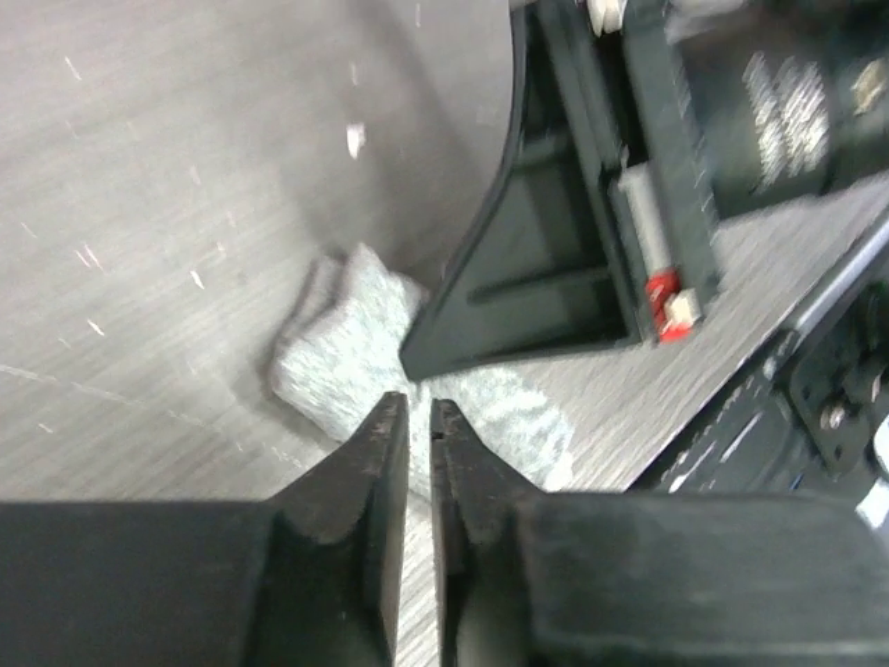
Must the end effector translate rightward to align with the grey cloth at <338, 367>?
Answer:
No
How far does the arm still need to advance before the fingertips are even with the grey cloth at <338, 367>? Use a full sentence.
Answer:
To be level with the grey cloth at <338, 367>, the gripper must still advance 1.4 inches.
